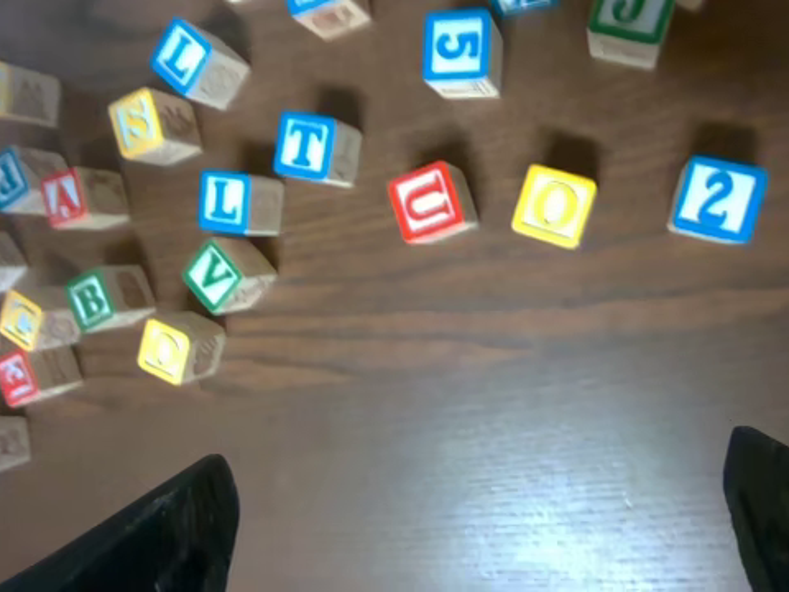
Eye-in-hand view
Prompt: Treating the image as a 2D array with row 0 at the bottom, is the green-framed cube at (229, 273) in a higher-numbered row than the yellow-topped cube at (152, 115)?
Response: no

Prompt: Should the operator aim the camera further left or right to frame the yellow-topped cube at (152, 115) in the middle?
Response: left

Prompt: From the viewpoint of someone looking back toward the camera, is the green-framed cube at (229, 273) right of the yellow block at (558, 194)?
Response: yes

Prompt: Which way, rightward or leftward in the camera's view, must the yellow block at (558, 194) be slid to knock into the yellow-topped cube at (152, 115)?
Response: leftward

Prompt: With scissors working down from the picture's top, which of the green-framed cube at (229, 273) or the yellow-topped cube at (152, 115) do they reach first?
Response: the yellow-topped cube

